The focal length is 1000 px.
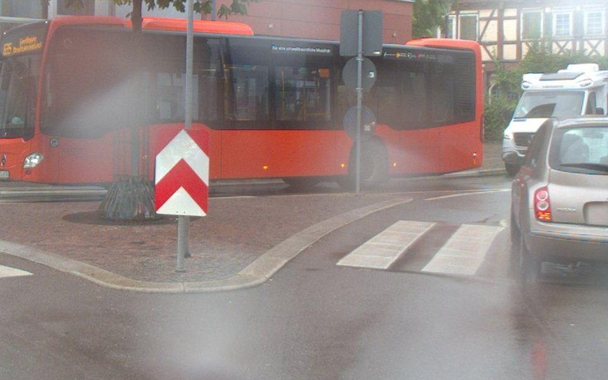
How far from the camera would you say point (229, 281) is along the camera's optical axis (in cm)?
894

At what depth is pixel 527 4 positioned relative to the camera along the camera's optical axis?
5026 cm

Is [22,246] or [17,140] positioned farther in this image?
[17,140]

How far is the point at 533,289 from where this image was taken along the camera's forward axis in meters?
9.00

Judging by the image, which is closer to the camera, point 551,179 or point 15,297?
point 15,297

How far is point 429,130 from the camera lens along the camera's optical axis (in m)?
21.1

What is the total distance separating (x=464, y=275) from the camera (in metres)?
9.37

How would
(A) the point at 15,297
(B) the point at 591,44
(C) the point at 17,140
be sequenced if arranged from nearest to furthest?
(A) the point at 15,297 < (C) the point at 17,140 < (B) the point at 591,44

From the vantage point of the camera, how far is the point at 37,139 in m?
16.0

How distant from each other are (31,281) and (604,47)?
145 feet

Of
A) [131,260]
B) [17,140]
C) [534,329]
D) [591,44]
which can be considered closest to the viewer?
[534,329]

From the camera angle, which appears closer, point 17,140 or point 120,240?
point 120,240

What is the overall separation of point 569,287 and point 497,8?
43.6m

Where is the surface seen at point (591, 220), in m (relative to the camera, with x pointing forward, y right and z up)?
(9.08, 2.52, -0.25)

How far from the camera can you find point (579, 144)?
10094 millimetres

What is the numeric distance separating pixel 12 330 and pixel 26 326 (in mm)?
142

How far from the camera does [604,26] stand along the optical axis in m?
48.8

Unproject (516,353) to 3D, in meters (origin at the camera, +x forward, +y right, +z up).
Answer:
(9.11, 1.86, -1.36)

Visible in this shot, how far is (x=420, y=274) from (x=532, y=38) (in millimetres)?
42815

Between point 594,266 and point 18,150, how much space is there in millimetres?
10023

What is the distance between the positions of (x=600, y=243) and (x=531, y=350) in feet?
3.57

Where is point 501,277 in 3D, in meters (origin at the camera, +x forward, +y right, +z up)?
(9.26, 1.77, -0.74)

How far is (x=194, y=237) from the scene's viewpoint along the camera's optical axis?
11.4m
